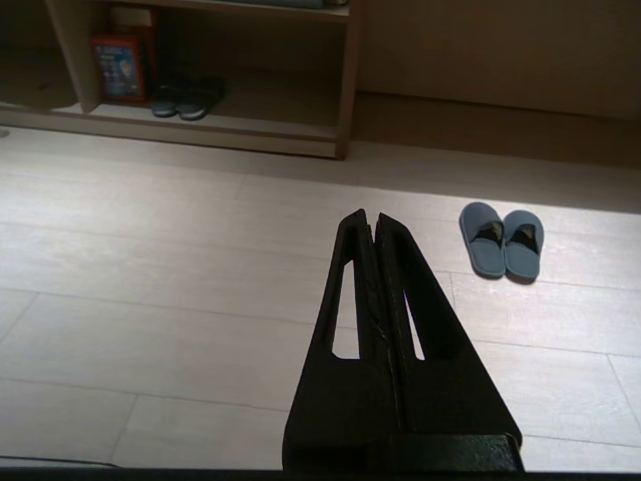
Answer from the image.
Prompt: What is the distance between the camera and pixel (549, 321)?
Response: 0.9m

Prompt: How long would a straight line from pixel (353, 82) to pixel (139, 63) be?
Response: 0.7m

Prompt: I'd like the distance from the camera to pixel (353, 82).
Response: 1.2m

